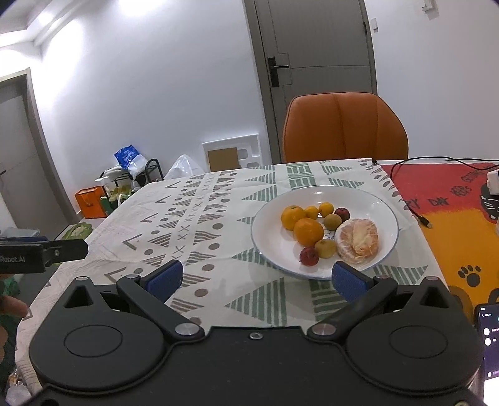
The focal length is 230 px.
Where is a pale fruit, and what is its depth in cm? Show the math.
Pixel: (324, 247)
Endpoints: (325, 239), (325, 258)
Apparent size = 258 - 239 = 19 px
Actual size: about 2.4 cm
Distance from the camera = focal length * actual size / apparent size = 230 * 2.4 / 19 = 29.1 cm
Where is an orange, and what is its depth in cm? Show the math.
Pixel: (307, 231)
Endpoints: (299, 220), (316, 242)
Apparent size = sqrt((316 - 299)^2 + (242 - 220)^2) = 28 px
Actual size: about 3.8 cm
Distance from the camera = focal length * actual size / apparent size = 230 * 3.8 / 28 = 31.2 cm
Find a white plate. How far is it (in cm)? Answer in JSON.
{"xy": [276, 243], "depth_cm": 33.0}
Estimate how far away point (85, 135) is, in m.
1.850
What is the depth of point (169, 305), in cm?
26.9
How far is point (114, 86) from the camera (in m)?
1.599
